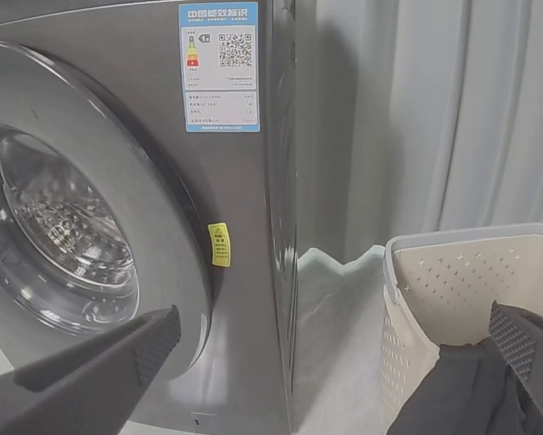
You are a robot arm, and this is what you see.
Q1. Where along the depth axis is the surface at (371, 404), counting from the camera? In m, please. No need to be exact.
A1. 0.65 m

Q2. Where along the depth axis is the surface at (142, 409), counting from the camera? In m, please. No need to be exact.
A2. 0.59 m

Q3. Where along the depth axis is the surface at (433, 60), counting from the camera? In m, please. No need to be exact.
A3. 0.70 m

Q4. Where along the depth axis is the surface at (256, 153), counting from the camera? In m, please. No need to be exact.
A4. 0.30 m

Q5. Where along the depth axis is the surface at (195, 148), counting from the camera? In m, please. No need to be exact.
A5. 0.30 m

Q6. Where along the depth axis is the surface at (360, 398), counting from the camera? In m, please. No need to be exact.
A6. 0.67 m

